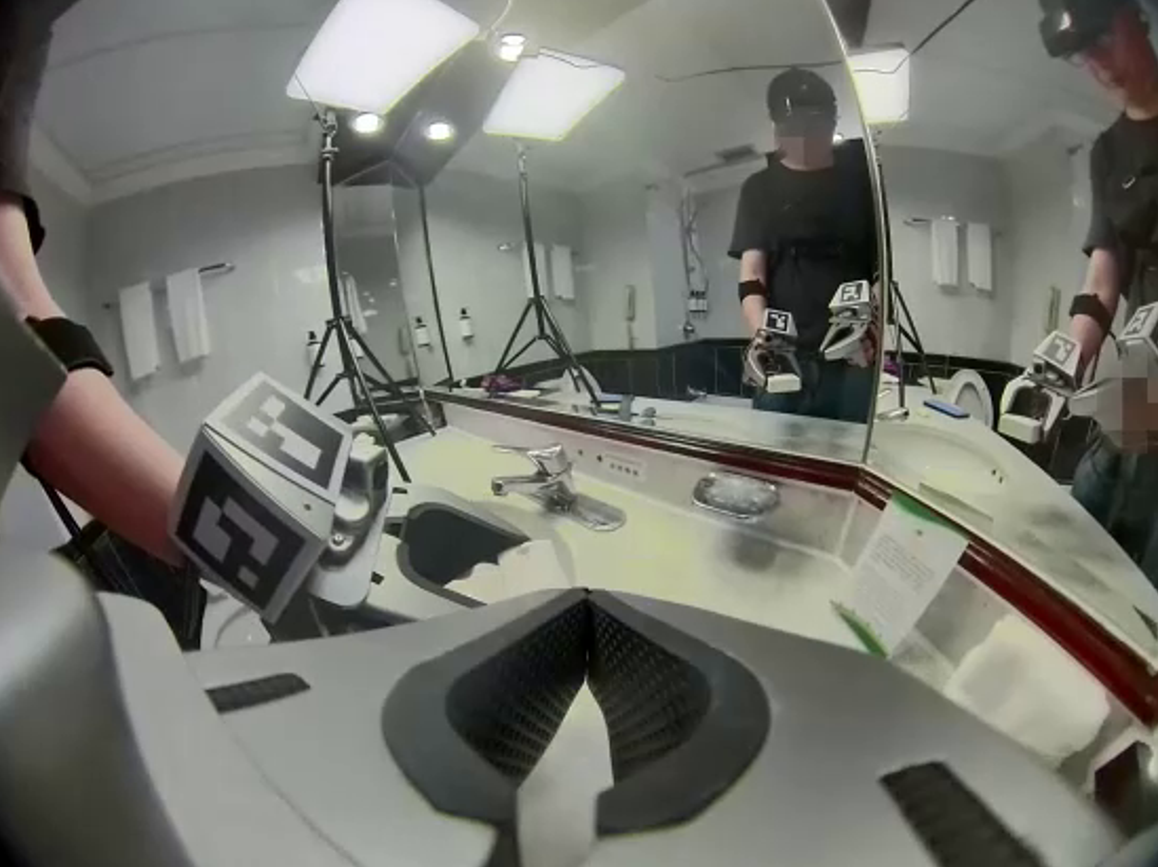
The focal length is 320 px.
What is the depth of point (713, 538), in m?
0.43
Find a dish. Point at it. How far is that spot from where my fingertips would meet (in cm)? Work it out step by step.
Where the fingertips would meet: pixel (575, 575), depth ≈ 10.7 cm
Dish: pixel (735, 496), depth ≈ 38.4 cm
Ahead = object depth - fingertip depth = 38.4 - 10.7 = 27.7 cm
Right of the fingertips ≈ 18.7 cm
Down from the fingertips ≈ 3.7 cm
Total distance = √(ahead² + right² + down²) = √(27.7² + 18.7² + 3.7²) = 33.6 cm
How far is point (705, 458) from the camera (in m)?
0.45
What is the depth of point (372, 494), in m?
0.15
